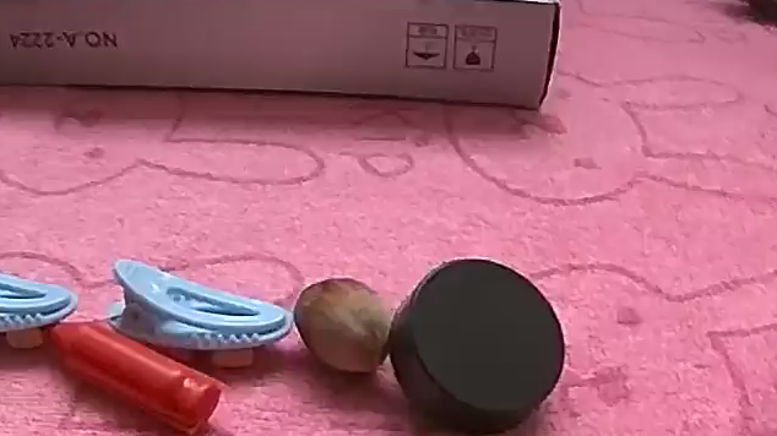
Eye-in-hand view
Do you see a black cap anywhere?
yes
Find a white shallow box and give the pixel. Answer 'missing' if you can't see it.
(137, 52)
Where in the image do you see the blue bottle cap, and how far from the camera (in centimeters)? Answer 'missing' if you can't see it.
missing
